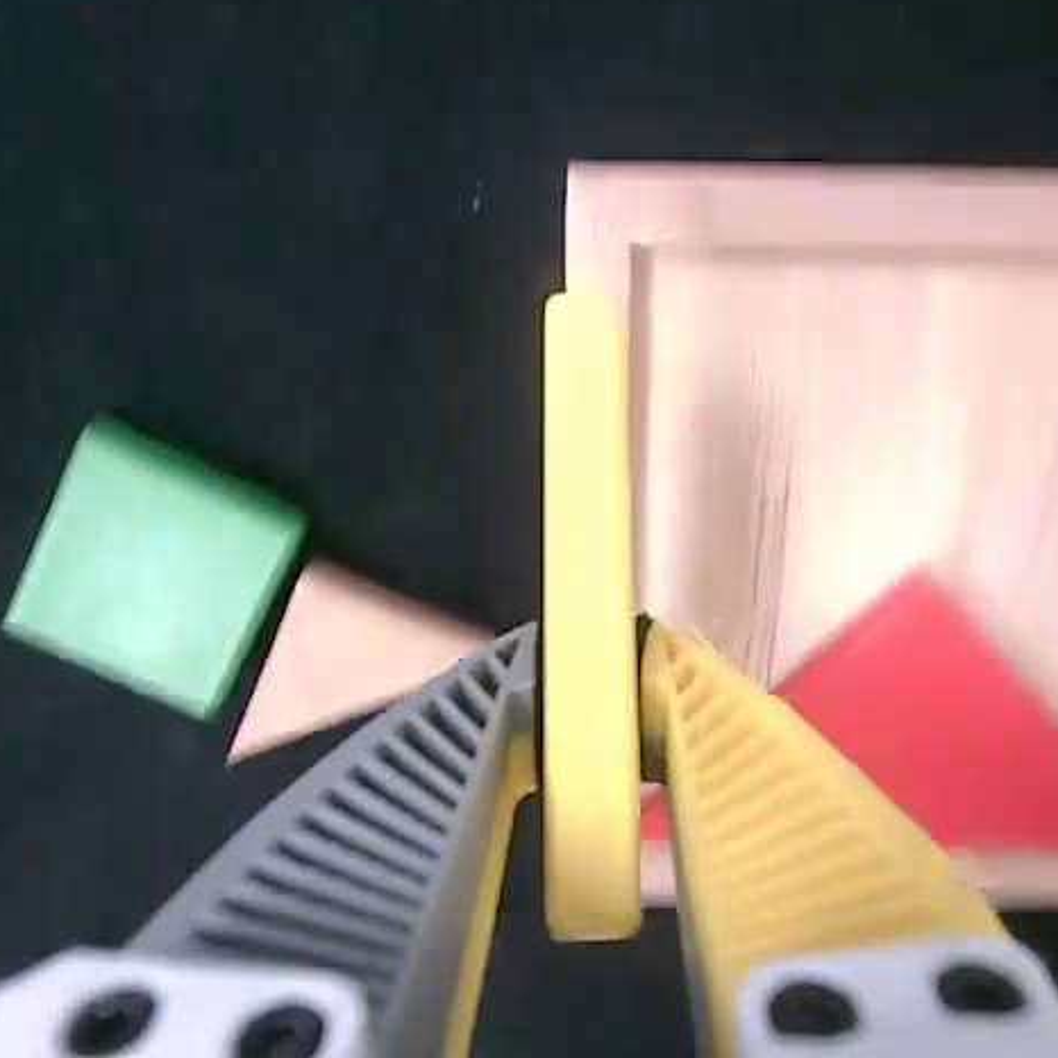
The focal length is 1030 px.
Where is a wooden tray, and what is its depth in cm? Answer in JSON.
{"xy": [936, 196], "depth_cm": 14.7}
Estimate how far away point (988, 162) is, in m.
0.15
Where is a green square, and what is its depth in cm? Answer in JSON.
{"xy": [153, 564], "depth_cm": 15.8}
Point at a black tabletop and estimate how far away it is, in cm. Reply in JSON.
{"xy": [257, 196], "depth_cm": 14.9}
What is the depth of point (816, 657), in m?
0.17
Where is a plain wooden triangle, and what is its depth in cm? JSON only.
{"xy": [348, 670], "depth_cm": 16.8}
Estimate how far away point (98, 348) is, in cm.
15.4
